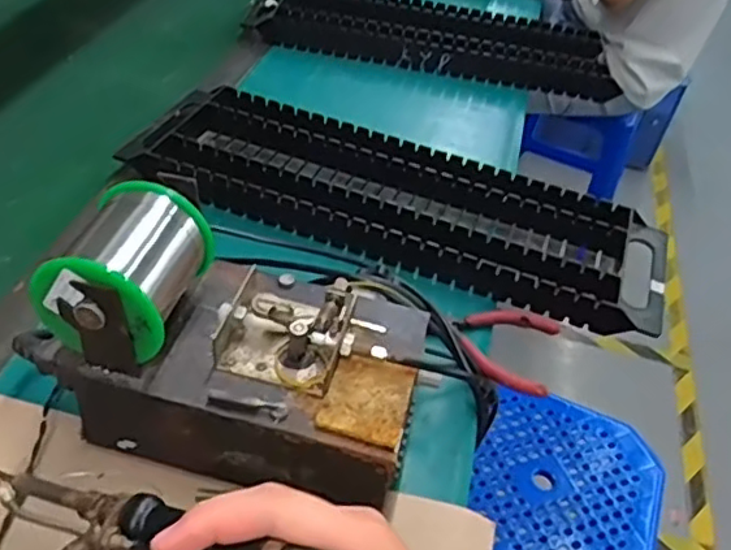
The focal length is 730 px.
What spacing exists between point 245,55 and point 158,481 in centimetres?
54.2

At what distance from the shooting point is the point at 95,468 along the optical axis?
419 mm

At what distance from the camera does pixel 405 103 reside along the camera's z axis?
798 millimetres

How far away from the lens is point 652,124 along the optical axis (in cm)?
207.2

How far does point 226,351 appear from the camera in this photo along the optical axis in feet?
1.347

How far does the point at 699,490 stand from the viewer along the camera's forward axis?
133.9cm

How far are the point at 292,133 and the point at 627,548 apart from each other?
55.0 cm

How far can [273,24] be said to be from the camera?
84.5cm

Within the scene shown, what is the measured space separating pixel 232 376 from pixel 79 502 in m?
0.100

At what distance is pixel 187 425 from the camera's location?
1.286 feet

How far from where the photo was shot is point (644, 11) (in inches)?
55.05

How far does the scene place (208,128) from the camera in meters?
0.690

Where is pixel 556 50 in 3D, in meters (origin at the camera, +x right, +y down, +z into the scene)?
(0.228, -0.269, 0.869)

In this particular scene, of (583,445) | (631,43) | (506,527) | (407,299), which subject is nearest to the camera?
(407,299)

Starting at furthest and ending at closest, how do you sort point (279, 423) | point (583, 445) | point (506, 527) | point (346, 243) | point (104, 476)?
point (583, 445), point (506, 527), point (346, 243), point (104, 476), point (279, 423)

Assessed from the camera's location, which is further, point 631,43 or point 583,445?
point 631,43

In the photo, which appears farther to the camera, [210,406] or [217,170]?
[217,170]

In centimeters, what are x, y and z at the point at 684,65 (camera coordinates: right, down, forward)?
(64.1, -42.0, 145.9)

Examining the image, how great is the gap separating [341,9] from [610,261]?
467 millimetres

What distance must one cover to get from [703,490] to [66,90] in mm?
1246

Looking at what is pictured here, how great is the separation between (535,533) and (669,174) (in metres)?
1.892

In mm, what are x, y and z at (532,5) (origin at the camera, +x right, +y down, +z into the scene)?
(237, -383, 1031)
